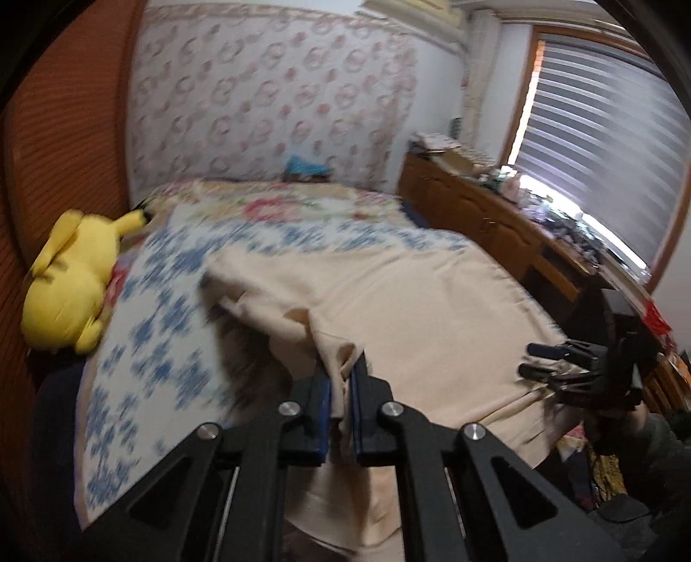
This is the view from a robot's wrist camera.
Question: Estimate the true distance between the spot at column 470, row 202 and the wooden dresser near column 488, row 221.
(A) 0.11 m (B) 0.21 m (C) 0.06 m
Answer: B

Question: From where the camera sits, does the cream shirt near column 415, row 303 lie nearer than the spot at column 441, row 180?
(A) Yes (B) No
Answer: A

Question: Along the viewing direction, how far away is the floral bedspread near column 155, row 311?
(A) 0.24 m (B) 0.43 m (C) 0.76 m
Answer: A

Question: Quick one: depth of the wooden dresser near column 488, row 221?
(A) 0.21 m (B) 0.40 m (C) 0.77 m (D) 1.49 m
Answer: D

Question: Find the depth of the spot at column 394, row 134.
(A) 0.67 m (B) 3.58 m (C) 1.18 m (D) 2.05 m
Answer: D

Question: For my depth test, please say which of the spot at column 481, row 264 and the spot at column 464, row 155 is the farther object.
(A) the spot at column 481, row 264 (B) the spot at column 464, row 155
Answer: B

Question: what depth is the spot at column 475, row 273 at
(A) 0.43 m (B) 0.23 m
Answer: A

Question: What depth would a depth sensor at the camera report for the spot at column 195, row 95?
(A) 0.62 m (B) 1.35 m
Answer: B

